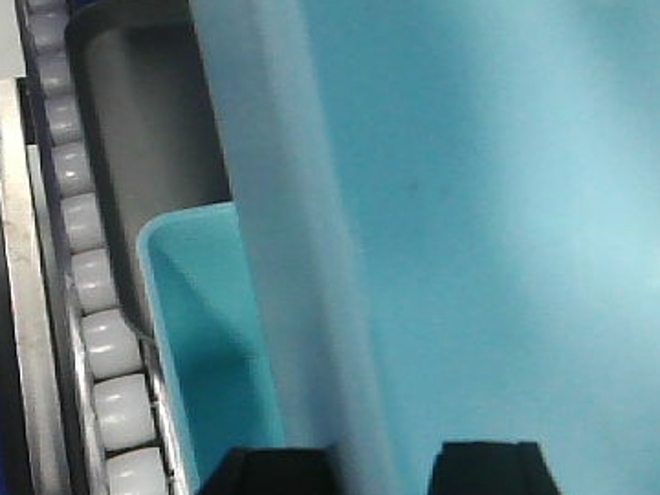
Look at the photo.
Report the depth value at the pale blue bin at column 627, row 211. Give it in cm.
It's 19.6 cm away.
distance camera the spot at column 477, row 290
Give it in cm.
I'd say 18.9 cm.
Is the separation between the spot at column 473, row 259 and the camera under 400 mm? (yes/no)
Yes
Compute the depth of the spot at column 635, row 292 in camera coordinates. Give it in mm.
Looks like 192 mm.
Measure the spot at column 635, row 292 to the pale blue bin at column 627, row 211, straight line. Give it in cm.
Roughly 1.8 cm.
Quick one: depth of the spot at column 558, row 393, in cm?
That's 18.5 cm.
